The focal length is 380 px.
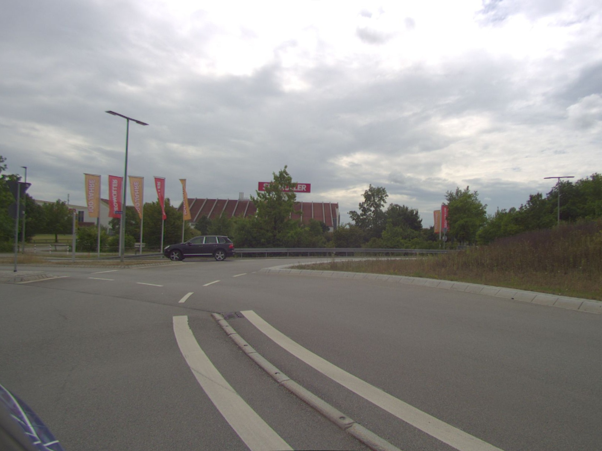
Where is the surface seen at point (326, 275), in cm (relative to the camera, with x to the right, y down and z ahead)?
(101, 193, 1482)

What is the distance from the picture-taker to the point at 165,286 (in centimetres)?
1145

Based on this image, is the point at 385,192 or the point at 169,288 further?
the point at 385,192

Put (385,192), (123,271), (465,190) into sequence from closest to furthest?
1. (123,271)
2. (385,192)
3. (465,190)

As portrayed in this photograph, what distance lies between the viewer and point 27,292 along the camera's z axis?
34.1 feet

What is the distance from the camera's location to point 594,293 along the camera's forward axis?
9.44 metres

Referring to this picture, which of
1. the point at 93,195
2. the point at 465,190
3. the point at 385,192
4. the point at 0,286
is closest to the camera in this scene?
the point at 0,286

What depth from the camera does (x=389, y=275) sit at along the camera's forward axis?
48.4 feet

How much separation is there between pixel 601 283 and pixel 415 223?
2610 inches

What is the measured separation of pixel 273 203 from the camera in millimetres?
40591

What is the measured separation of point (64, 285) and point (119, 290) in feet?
8.28

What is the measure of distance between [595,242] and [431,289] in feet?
30.0

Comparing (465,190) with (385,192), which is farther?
(465,190)

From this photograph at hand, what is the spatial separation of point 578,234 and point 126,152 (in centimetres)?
2275

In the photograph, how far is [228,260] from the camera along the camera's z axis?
25660mm

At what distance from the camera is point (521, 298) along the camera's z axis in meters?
8.78

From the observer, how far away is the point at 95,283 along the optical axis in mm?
12339

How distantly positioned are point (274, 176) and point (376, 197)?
16509 mm

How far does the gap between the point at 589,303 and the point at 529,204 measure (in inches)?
2378

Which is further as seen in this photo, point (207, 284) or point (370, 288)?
point (207, 284)

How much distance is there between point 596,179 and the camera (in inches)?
2430

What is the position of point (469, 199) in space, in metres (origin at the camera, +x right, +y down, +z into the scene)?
(28.49, -4.28, 62.02)

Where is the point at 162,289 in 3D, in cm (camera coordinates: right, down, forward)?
(-398, 179, 1102)
